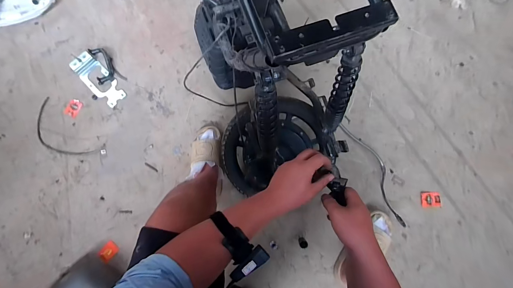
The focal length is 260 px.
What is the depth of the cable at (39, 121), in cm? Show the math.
Opposite edges: (42, 102), (104, 154)
Real span ≈ 32.6 cm
Apparent span = √((104 - 42)² + (154 - 102)²) = 81 px
Depth = focal length × real span / apparent span = 260 × 32.6 / 81 = 104.6 cm
